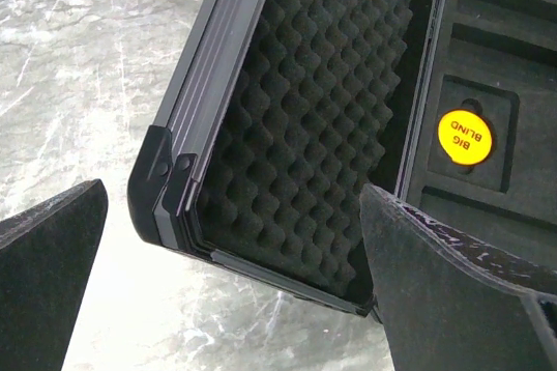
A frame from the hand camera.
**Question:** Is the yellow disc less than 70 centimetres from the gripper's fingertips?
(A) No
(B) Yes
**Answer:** (B)

